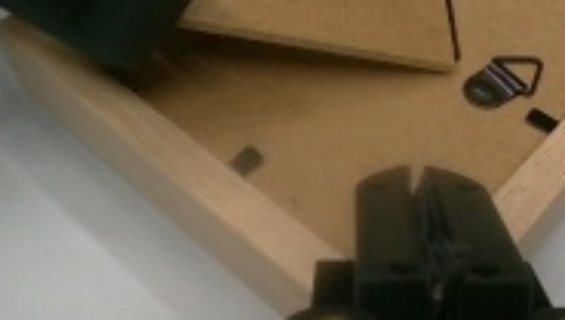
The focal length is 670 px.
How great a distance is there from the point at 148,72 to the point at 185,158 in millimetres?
29

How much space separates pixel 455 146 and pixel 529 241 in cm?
2.6

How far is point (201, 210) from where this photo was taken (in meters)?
0.13

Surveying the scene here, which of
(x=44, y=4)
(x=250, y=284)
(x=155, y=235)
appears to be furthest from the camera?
(x=155, y=235)

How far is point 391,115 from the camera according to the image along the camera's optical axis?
0.450ft

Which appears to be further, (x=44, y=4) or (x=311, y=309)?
(x=44, y=4)

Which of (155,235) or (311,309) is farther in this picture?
(155,235)

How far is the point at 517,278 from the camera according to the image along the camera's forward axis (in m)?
0.07

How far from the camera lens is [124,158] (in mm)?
145

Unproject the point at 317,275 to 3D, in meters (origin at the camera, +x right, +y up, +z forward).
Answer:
(0.005, -0.015, 0.086)

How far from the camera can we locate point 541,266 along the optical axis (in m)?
0.14

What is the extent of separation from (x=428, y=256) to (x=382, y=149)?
0.06m

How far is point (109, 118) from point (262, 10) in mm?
37

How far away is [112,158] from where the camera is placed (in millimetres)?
153

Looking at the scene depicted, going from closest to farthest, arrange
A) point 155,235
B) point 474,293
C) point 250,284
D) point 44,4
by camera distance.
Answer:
point 474,293
point 44,4
point 250,284
point 155,235

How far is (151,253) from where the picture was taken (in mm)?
152

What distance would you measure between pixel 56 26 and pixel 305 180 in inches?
2.00

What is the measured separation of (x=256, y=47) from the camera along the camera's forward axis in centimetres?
15.2

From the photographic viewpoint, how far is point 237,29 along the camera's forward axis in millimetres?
130

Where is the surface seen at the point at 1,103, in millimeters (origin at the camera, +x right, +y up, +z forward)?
(-74, 15, 185)

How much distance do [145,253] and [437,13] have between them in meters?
0.09

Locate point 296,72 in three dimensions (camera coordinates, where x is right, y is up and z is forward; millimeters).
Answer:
(3, 19, 147)

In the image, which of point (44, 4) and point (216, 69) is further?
point (216, 69)
